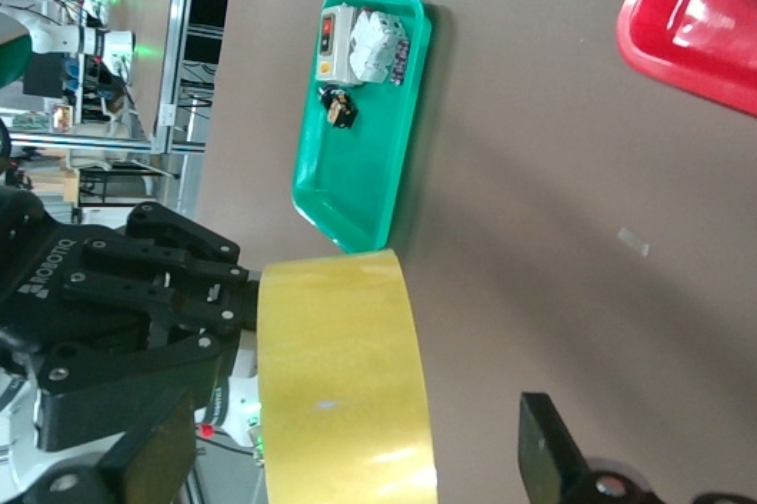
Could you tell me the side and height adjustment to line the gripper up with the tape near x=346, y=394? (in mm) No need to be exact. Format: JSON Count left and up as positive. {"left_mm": 4, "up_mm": 8}
